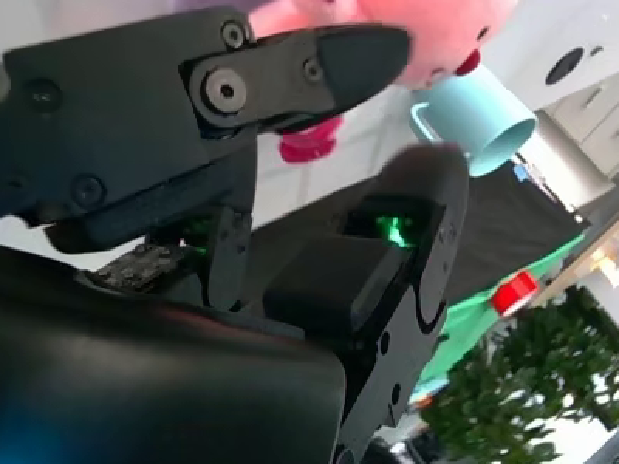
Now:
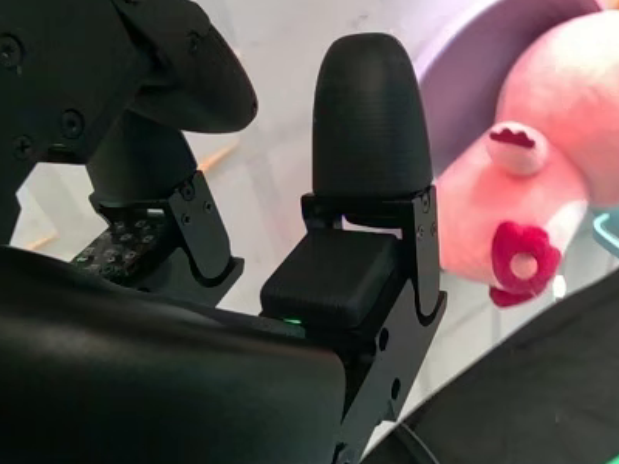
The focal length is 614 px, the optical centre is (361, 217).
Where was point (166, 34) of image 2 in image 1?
moved
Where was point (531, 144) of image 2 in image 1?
out of view
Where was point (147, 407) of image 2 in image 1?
on the gripper
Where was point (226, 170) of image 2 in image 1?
out of view
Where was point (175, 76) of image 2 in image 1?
moved
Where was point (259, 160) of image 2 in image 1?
out of view
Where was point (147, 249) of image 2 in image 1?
on the gripper
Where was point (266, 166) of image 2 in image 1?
out of view
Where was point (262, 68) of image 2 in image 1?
out of view
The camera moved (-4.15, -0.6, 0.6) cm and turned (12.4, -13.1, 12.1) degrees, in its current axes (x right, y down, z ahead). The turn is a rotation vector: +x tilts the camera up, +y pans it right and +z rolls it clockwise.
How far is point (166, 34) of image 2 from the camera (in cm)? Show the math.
In image 1: it moved, so can't triangulate
Depth: about 9.2 cm
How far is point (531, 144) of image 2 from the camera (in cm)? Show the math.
In image 1: out of view, so can't triangulate
Depth: about 28.0 cm
